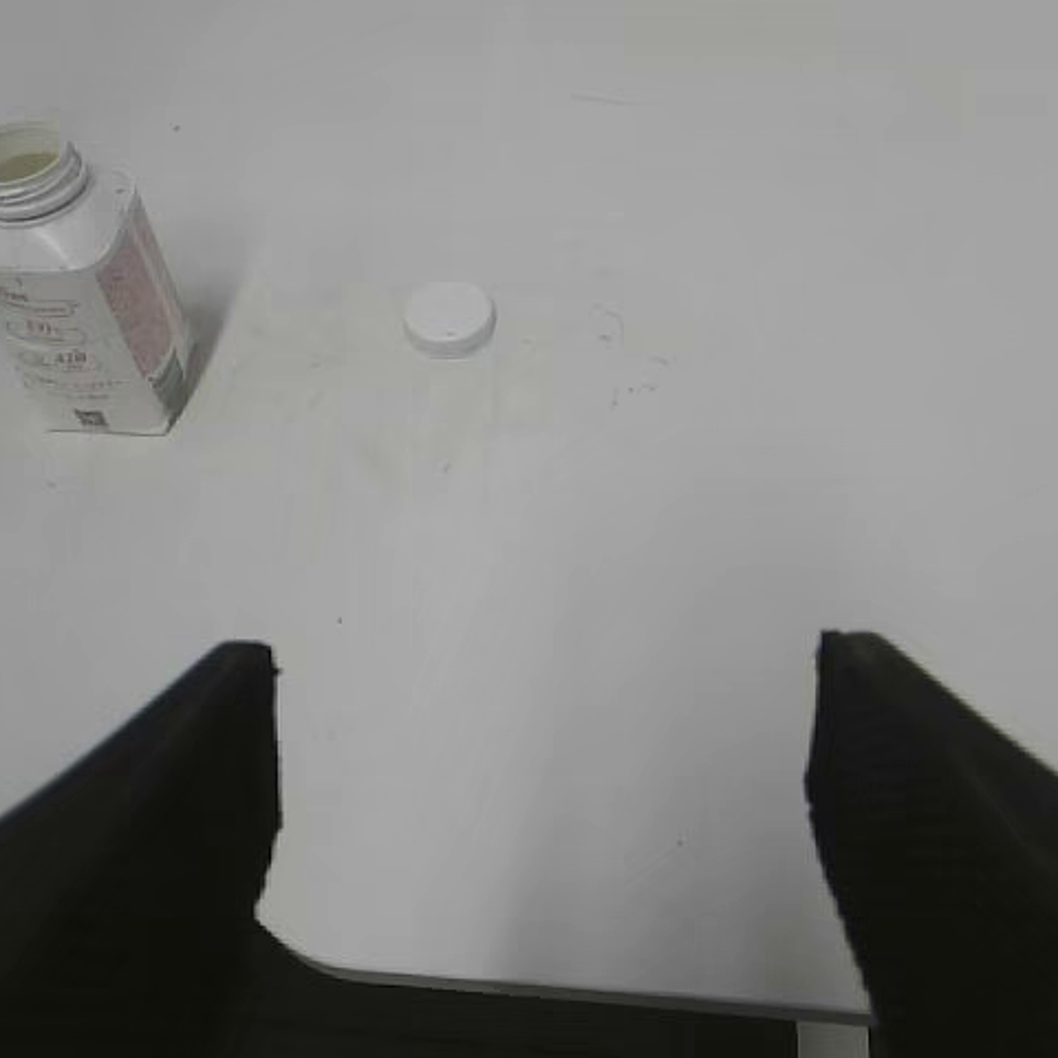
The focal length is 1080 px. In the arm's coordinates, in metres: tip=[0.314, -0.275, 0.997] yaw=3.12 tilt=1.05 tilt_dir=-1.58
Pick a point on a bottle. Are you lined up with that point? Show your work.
Bottle: at (56, 252)
Where the gripper would land if lowered vertically: (557, 1052)
Gap right in the picture ≈ -0.164 m
Gap up in the picture ≈ 0.237 m
Picture right, in the arm's axes = (cos(yaw), sin(yaw)) = (cos(3.12), sin(3.12)) = (-1.000, 0.022)
Picture up, in the arm's axes = (-sin(yaw), cos(yaw)) = (-0.022, -1.000)
Move = gap right × picture right + gap up × picture up = -0.164 × (-1.000, 0.022) + 0.237 × (-0.022, -1.000) = (0.159, -0.241) m
Goal = tip + move = (0.314, -0.275) + (0.159, -0.241) = (0.473, -0.516) m
Length of the move = √(0.159² + (-0.241)²) = 0.289 m
Lined up (within 0.02 m)? 0.289 ≥ 0.02, so no
